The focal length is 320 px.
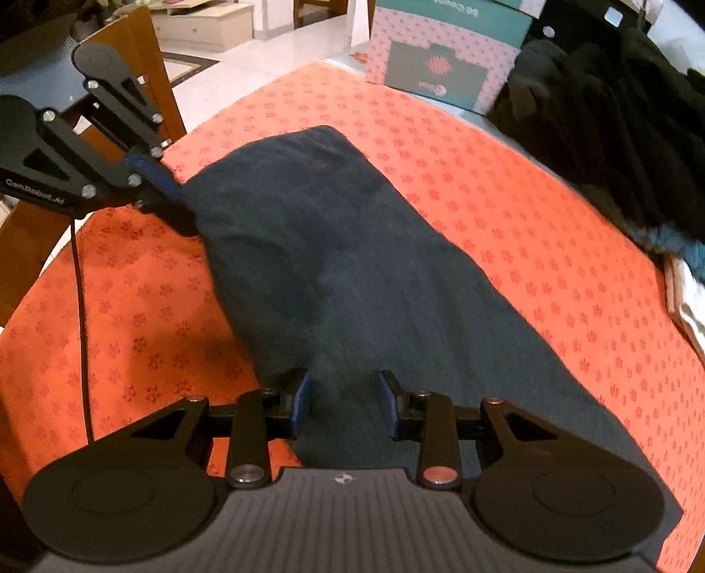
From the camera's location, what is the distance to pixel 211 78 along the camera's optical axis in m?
1.687

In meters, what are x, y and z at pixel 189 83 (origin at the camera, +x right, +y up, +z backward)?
(-1.049, 1.460, -1.672)

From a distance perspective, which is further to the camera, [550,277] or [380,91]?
[380,91]

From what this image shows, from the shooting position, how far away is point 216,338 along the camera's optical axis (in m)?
0.198

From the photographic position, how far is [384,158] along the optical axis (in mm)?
284

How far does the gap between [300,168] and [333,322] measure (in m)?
0.106

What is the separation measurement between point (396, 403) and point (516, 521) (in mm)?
61

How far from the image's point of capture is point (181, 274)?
8.41 inches

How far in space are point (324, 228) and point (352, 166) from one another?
0.184ft

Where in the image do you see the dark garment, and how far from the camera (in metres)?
(353, 265), 0.208 metres

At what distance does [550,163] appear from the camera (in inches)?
12.02

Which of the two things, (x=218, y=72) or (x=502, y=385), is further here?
(x=218, y=72)

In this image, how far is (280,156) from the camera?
0.674 feet

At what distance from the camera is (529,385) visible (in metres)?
0.193

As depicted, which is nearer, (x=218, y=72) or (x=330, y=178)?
(x=330, y=178)

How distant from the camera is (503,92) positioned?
29.8 cm

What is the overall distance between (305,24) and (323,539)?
3401mm

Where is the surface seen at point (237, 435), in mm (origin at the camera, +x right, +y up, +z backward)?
(-25, -32, -70)
